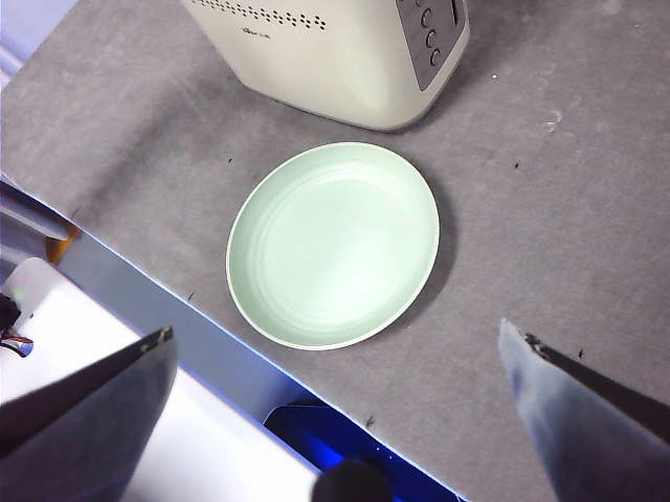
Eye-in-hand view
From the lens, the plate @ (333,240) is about seventeen inches away.
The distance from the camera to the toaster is fourteen inches.
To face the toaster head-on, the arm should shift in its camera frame up.
